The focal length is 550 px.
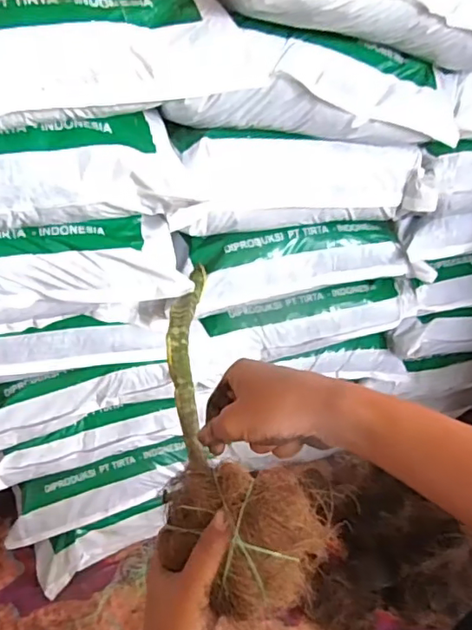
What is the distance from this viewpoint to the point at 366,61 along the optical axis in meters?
0.58

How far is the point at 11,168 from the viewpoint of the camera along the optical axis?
1.575ft

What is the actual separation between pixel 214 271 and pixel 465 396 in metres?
0.58

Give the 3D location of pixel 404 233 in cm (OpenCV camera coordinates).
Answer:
(21.0, -10.0, 73.1)

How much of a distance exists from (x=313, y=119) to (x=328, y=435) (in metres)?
0.38

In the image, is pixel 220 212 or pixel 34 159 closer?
pixel 34 159

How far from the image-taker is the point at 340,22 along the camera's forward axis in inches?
20.46

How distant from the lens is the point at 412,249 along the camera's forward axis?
72.2cm

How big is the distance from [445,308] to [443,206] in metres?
0.18

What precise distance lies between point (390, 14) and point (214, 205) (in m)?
0.23

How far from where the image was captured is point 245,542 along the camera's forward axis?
1.177 ft

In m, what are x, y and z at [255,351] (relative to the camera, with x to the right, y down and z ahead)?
(0.024, 0.049, 0.723)

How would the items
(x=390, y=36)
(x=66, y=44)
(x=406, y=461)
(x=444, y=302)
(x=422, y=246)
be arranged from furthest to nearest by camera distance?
(x=444, y=302), (x=422, y=246), (x=390, y=36), (x=66, y=44), (x=406, y=461)

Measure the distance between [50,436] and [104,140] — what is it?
386mm

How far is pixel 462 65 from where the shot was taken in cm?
62.3

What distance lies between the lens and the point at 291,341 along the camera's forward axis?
734mm

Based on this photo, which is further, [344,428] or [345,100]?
[345,100]

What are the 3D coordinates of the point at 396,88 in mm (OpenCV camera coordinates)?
(159, -225, 595)

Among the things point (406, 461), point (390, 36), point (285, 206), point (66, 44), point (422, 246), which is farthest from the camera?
point (422, 246)

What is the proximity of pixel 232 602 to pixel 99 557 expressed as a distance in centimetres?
51.0

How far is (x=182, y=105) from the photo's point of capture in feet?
1.78

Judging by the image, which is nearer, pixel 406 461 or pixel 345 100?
pixel 406 461

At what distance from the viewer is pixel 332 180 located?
60.6cm
